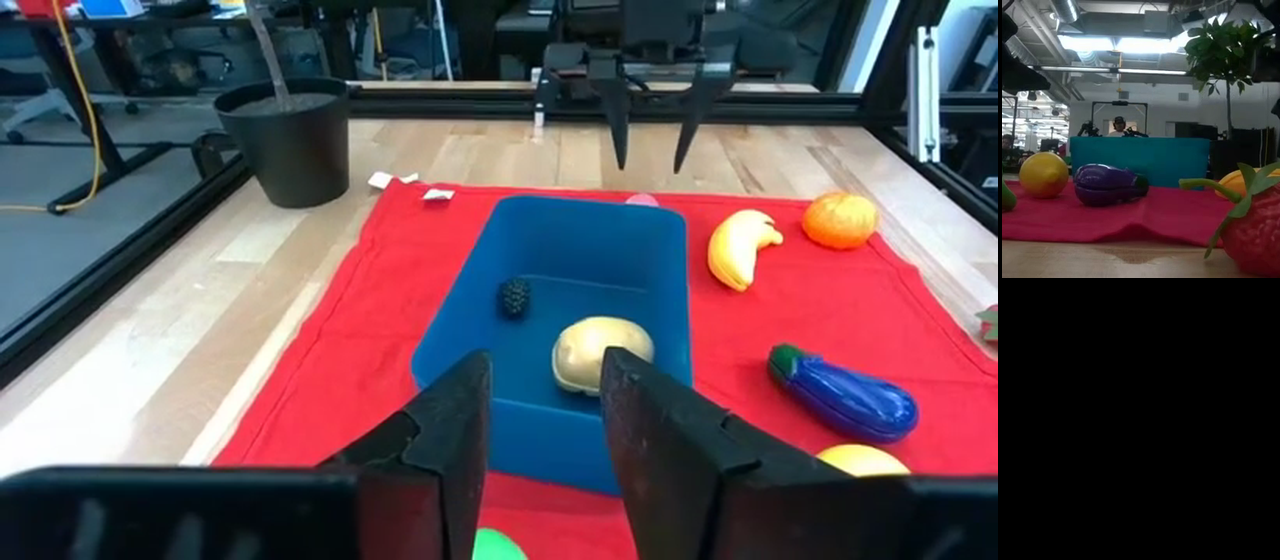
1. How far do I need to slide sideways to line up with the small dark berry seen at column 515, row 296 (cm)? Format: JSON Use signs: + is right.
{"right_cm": -0.3}
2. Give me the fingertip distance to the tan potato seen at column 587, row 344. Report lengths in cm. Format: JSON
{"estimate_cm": 17.8}
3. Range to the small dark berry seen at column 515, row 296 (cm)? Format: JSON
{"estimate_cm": 34.6}
